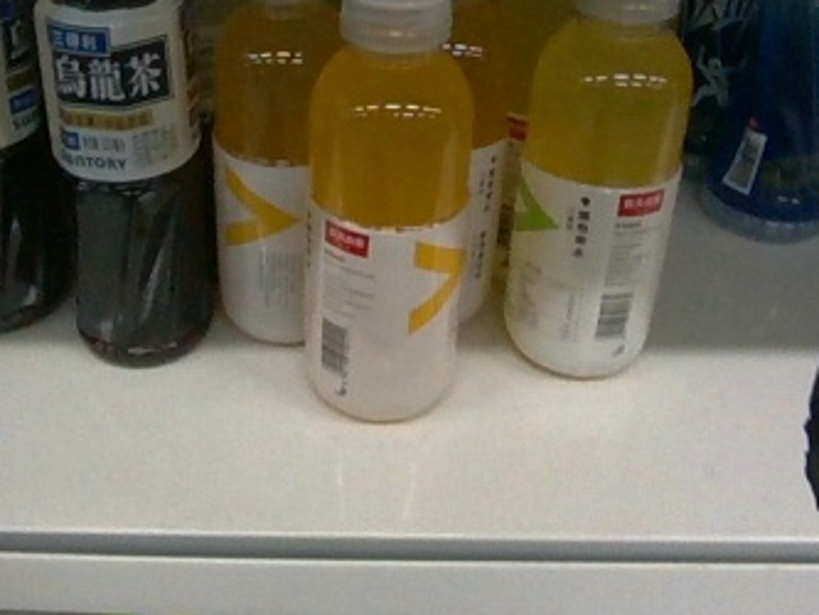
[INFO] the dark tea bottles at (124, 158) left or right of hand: Left
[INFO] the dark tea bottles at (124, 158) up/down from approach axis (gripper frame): 124 mm down
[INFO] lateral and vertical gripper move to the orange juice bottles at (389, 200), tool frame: 19 mm right, 123 mm down
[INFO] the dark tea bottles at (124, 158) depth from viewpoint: 397 mm
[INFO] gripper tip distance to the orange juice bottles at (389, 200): 266 mm
